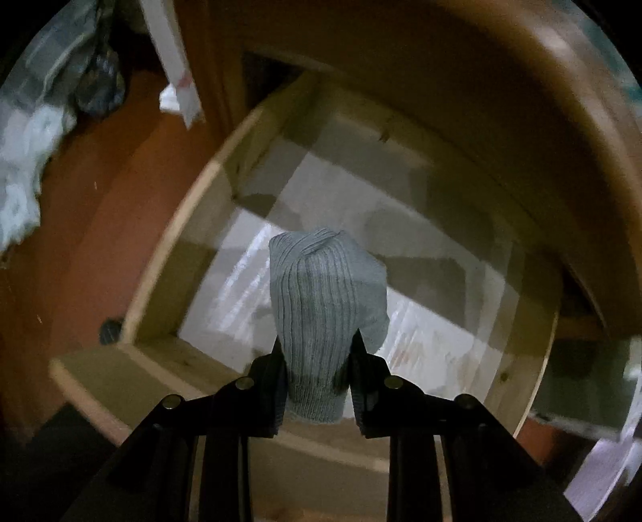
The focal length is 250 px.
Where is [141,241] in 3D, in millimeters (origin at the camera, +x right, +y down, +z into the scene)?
(-194, -35, 215)

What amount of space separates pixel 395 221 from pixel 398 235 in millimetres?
14

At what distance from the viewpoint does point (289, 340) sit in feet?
0.309

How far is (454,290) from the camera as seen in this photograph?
0.814 ft

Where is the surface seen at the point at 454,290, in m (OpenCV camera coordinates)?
(0.150, 0.019, 0.248)

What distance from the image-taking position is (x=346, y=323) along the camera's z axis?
9.5cm

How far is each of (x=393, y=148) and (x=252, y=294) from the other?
21.1cm

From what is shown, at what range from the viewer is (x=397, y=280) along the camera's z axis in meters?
0.237

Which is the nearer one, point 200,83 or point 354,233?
point 200,83

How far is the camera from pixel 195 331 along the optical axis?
203 millimetres

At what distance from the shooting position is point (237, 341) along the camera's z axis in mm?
210

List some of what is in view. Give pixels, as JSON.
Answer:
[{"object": "drawer", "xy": [169, 257]}]

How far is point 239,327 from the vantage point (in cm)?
21.2

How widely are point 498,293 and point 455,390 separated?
0.442 feet

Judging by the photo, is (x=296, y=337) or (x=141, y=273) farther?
(x=141, y=273)

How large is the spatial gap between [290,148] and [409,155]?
5.08 inches

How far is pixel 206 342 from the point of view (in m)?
0.205

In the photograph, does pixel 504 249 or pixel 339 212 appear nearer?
pixel 339 212
